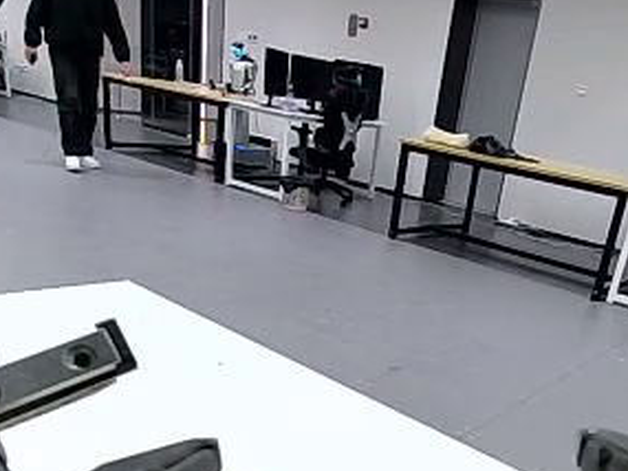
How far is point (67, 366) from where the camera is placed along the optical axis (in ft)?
0.64

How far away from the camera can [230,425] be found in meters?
0.54

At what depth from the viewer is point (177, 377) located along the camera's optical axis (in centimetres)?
61.6

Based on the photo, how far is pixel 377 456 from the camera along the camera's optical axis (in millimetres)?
502

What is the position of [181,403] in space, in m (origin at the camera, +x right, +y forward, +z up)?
(-0.111, 0.570, -0.141)

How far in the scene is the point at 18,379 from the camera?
0.619ft

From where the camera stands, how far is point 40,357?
193 mm

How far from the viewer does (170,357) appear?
650mm

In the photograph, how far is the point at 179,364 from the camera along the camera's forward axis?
641 millimetres

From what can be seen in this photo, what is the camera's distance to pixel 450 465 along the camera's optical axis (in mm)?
490
